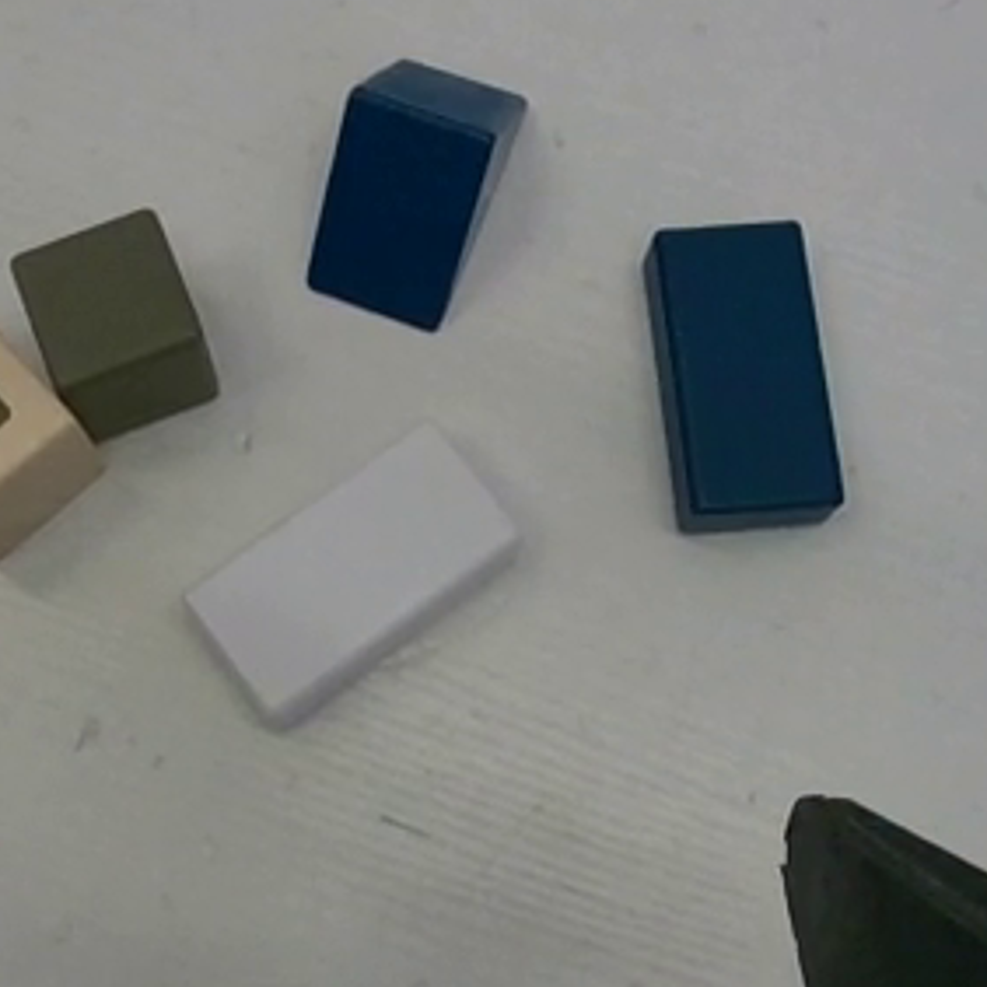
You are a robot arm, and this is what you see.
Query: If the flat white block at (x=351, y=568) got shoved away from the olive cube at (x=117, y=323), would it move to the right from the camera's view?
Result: Yes.
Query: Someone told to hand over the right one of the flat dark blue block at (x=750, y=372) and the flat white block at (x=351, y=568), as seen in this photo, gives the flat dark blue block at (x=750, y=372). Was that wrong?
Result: No.
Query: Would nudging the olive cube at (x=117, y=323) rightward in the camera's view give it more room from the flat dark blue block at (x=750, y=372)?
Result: No.
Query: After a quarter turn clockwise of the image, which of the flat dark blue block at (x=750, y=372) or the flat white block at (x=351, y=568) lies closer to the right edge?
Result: The flat dark blue block.
